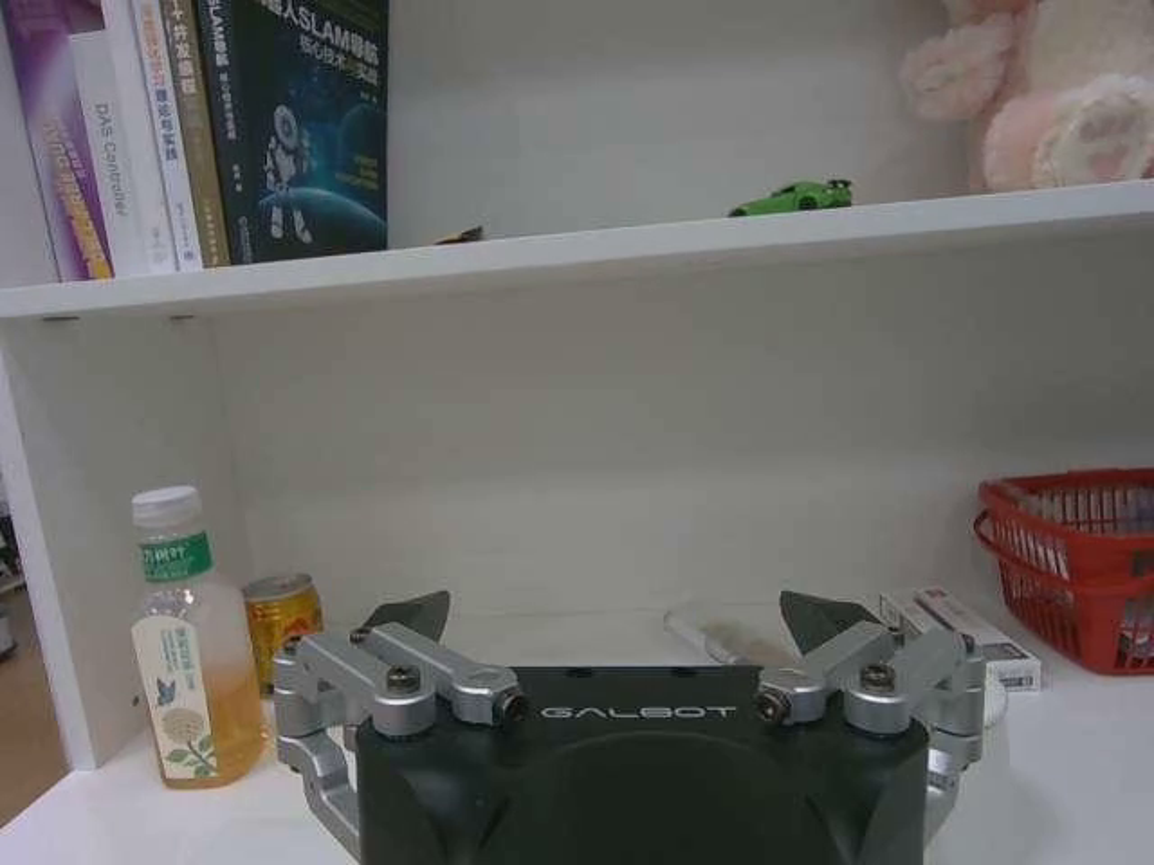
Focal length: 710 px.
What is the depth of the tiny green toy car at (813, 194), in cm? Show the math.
Physical size ≈ 6.3 cm
Endpoints: (751, 201), (852, 191)
Size in pixels = √((852 - 751)² + (201 - 191)²) = 101 px
Distance = focal length × physical size / size in pixels = 710 × 6.3 / 101 = 44.3 cm
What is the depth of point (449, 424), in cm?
69.2
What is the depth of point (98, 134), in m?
0.49
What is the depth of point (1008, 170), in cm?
46.1
